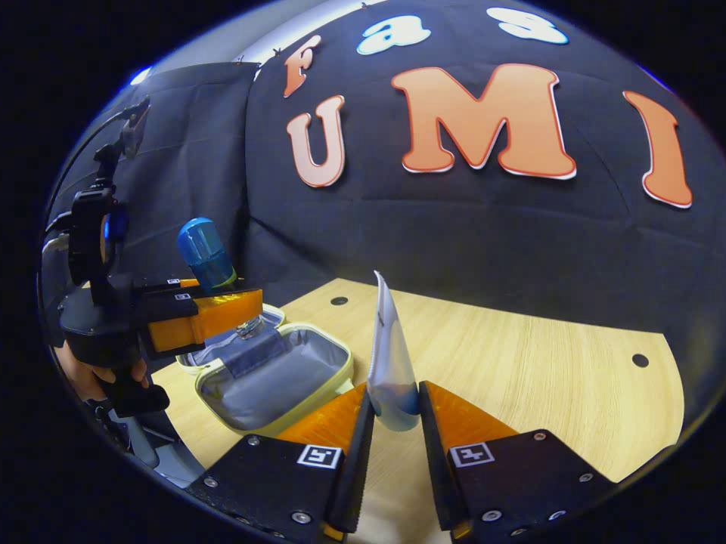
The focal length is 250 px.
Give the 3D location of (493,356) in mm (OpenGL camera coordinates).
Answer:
(254, -190, -402)

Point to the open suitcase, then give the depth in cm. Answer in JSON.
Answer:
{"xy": [268, 374], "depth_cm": 41.4}

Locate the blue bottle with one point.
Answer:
(206, 253)

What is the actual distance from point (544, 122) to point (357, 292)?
70.2cm

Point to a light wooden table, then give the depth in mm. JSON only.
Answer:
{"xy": [534, 377], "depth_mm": 318}

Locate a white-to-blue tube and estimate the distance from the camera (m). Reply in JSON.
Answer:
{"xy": [388, 355], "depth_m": 0.118}

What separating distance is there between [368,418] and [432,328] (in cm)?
45.6

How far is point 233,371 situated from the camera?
39.2 centimetres

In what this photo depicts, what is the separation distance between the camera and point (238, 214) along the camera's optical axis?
85.8 centimetres

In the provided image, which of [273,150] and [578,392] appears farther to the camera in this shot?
[273,150]

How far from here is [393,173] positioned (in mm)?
526

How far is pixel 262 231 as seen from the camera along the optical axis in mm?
892

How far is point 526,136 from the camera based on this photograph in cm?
30.3

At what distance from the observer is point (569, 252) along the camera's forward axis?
0.360 meters

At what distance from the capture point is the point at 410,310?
61.1 cm

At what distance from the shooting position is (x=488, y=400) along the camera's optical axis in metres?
0.305

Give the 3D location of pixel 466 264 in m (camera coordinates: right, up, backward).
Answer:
(0.245, 0.021, -0.534)

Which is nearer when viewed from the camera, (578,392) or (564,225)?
(578,392)

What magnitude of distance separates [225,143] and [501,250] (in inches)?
41.44

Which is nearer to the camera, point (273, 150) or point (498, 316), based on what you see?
point (498, 316)

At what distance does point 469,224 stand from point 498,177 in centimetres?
13.7
